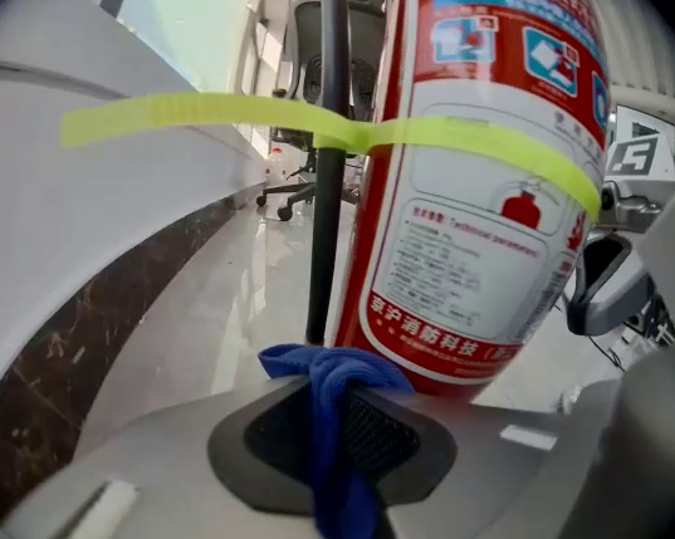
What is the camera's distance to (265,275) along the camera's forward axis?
0.345 m

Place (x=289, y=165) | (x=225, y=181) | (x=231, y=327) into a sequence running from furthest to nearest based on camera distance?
(x=289, y=165) → (x=225, y=181) → (x=231, y=327)

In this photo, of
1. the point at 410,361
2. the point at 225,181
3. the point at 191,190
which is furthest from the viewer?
the point at 225,181

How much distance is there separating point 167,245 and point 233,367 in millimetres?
261

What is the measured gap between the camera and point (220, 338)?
0.642 feet

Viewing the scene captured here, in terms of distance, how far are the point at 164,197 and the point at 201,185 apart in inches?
7.52

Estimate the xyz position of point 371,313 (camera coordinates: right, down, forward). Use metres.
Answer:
(0.016, 0.021, 0.087)

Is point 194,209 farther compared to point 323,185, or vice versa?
point 194,209

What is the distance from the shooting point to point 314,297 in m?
0.116

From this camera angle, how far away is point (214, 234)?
1.675ft

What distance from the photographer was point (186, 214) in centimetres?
33.9

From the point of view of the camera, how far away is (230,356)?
0.586ft

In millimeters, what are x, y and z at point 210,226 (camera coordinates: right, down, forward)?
(-365, -130, 478)

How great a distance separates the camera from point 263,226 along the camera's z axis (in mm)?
643

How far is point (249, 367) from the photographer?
0.172 m

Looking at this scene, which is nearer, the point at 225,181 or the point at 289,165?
the point at 225,181

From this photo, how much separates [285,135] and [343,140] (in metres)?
0.889

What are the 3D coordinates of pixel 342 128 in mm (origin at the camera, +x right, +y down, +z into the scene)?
(3, -54, 64)

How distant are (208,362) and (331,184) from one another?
209mm

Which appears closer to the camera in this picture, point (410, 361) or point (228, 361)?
point (410, 361)

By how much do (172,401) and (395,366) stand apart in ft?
0.644

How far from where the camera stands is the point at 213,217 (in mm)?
498

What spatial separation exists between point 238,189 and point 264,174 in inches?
53.93
